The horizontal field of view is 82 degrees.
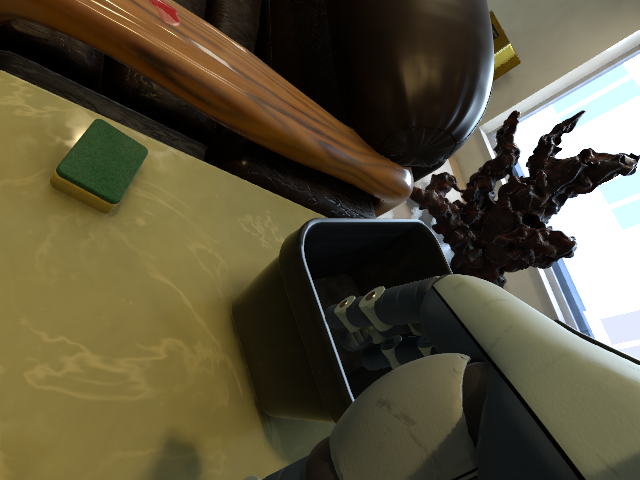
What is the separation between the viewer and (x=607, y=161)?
206.9 centimetres

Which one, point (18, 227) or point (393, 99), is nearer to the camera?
point (18, 227)

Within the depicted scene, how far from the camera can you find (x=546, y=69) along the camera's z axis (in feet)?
11.48

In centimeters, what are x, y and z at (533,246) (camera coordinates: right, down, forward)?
(122.6, 3.7, 210.9)

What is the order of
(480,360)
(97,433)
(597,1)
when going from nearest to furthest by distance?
(480,360) → (97,433) → (597,1)

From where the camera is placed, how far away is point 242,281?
51.8 centimetres

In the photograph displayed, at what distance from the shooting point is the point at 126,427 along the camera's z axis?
0.35m

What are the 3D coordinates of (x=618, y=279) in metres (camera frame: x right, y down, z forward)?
(4.815, 0.637, 5.925)

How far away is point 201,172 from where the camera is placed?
1.792ft

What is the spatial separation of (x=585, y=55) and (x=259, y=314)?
13.558 ft

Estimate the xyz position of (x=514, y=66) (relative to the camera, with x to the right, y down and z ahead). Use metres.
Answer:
(1.892, -1.687, 3.573)

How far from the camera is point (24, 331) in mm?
324

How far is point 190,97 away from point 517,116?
245.2cm

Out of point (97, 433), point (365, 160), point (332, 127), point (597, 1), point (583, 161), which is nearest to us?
point (97, 433)

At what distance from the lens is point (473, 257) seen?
2414 mm

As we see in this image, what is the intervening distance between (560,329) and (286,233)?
561mm

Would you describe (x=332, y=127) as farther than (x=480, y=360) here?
Yes

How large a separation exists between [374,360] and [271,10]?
53.83 inches

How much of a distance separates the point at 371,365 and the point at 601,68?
170.43 inches

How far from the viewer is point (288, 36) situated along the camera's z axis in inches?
43.38

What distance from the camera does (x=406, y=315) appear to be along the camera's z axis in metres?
0.13

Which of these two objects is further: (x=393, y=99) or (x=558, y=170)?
(x=558, y=170)

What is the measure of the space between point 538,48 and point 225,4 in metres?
3.74
